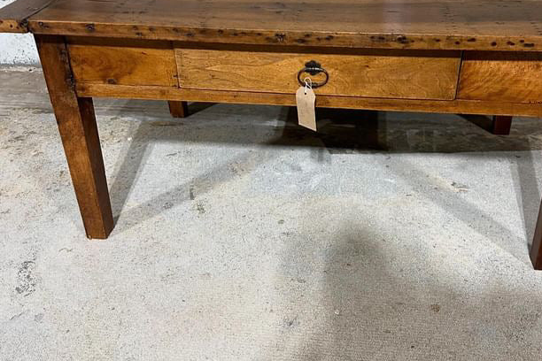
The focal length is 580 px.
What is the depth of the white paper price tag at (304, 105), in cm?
146.7
